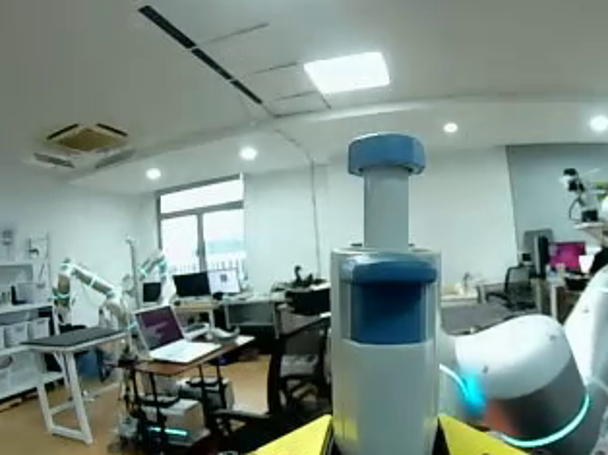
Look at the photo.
Need depth of pixel (161, 428) from the camera. A rough figure will do. Say it as you would aloud.
One hundred ninety-four centimetres
I want to know how far pixel (68, 99) is from the camera. A rough figure will do. Say it as you would aloud.
Two hundred eighty-six centimetres
Is pixel (545, 299) in front of pixel (194, 111), as seen from the camera? Yes or no?
No
Which lies at a shorter distance from the camera: pixel (225, 122) or pixel (107, 428)?
Pixel (107, 428)
Distance of pixel (84, 66) from camera < 180 centimetres? Yes or no?
No
